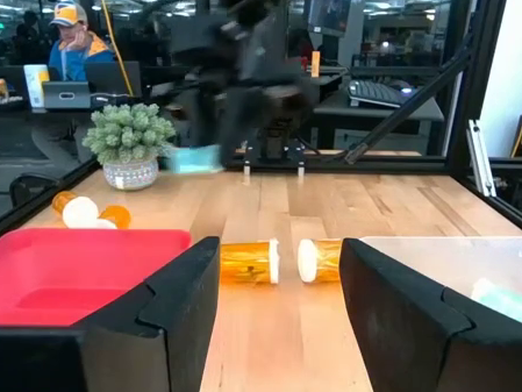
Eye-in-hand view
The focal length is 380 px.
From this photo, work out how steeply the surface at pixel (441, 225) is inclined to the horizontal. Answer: 0°
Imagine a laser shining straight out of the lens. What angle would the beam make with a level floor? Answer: 23°
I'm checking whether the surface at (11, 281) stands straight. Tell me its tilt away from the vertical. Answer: 8°
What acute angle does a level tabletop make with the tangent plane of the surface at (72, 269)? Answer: 84°
